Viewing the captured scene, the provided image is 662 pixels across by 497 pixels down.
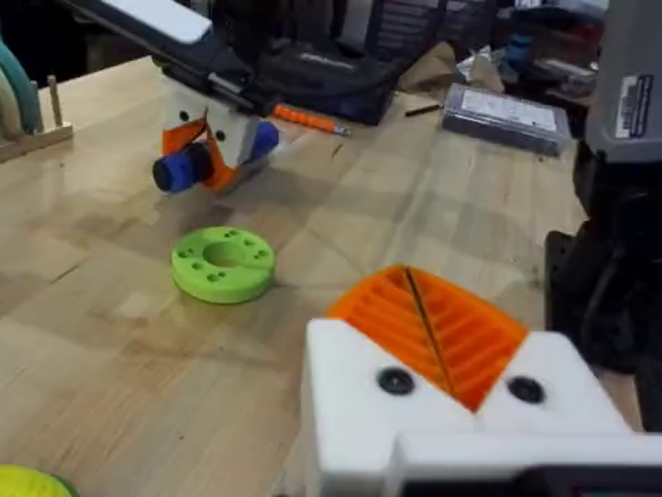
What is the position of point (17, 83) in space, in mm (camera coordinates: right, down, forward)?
(-326, -171, 496)

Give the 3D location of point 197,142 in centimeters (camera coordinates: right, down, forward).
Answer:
(-13.1, -10.4, 48.6)

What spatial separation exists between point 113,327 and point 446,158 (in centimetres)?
53.8

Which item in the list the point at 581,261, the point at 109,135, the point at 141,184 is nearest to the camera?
the point at 581,261

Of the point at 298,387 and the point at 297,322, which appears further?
the point at 297,322

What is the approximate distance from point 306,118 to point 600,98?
43.7cm

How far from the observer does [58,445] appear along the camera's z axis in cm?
27.9

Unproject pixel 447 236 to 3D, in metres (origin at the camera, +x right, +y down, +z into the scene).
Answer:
(0.125, -0.013, 0.559)

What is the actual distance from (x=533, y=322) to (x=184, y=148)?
1.182 feet

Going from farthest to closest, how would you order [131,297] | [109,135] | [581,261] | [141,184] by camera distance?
[109,135] > [141,184] > [581,261] > [131,297]

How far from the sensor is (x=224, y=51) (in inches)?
16.62

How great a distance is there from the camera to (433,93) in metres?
1.01

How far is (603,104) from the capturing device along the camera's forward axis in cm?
38.3

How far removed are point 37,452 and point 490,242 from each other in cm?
46.7

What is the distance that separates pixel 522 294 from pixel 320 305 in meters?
0.20

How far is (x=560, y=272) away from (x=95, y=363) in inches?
16.38

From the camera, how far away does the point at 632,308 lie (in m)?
0.44

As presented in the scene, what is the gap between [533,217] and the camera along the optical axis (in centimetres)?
63.4

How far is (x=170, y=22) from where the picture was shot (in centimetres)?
40.9

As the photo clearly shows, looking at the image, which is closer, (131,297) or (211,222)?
(131,297)

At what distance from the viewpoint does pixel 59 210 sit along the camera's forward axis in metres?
0.46

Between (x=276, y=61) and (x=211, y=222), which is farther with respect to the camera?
(x=276, y=61)

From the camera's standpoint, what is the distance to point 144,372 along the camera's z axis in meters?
0.33
